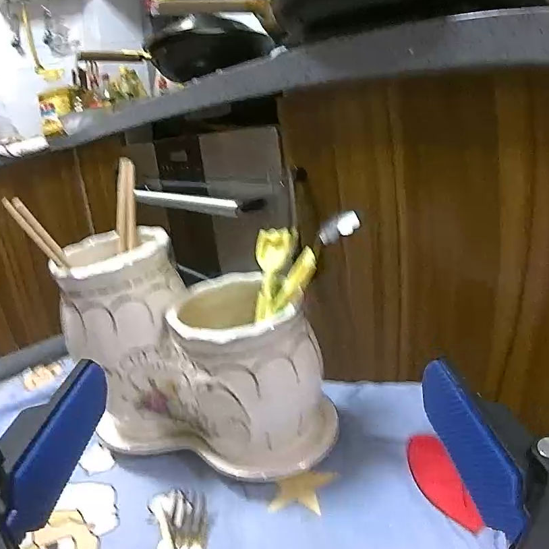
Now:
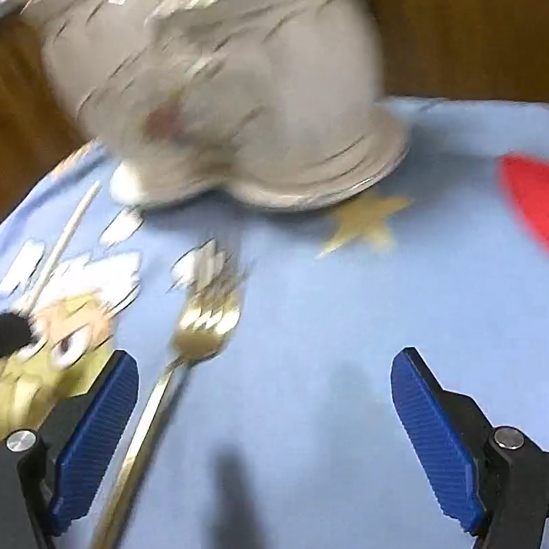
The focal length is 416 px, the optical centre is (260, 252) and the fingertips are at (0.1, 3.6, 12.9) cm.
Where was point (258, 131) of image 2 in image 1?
[233, 430]
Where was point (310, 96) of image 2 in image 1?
[275, 411]
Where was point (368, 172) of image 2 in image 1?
[308, 456]
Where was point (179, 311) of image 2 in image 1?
[156, 541]
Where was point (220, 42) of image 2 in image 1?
[213, 366]
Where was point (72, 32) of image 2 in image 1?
[94, 316]
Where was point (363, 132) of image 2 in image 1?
[307, 427]
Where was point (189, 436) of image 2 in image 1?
out of view
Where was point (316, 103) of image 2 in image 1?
[278, 415]
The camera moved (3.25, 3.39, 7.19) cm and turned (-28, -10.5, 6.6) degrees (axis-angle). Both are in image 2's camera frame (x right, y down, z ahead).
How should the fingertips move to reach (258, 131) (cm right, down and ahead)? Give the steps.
Match in image 1: (233, 430)
Lens distortion: too large to triangulate
Estimated depth ≈ 16.3 cm
Right of the camera ≈ -0.1 cm
Down from the camera ≈ -4.9 cm
From the fingertips = (right, down, depth) - fingertips = (-0.1, -4.9, 16.3) - (0.1, 3.6, 12.9) = (-0.2, -8.5, 3.4) cm
Would the fingertips close on that exact spot? no
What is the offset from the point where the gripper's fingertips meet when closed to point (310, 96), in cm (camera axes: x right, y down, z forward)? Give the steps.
Match in image 1: (275, 411)
Lens distortion: too large to triangulate
Estimated depth ≈ 15.1 cm
Right of the camera ≈ 1.9 cm
Down from the camera ≈ -6.0 cm
From the fingertips = (right, down, depth) - fingertips = (1.9, -6.0, 15.1) - (0.1, 3.6, 12.9) = (1.8, -9.6, 2.2) cm
Would the fingertips close on that exact spot? no
